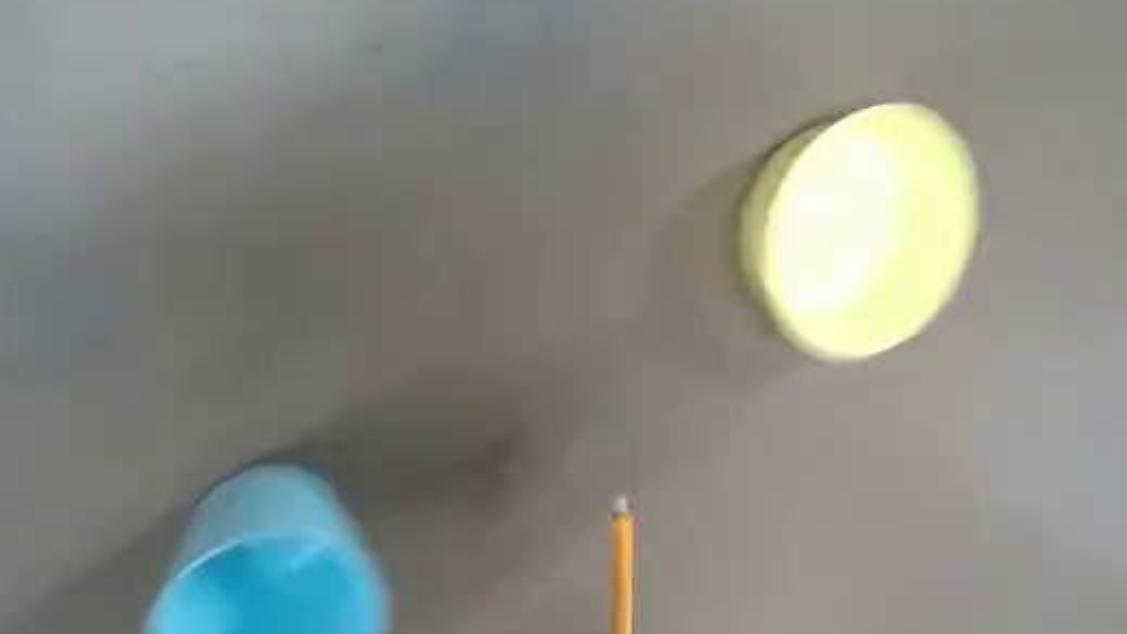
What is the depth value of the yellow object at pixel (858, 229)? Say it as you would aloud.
Four hundred forty-five millimetres.
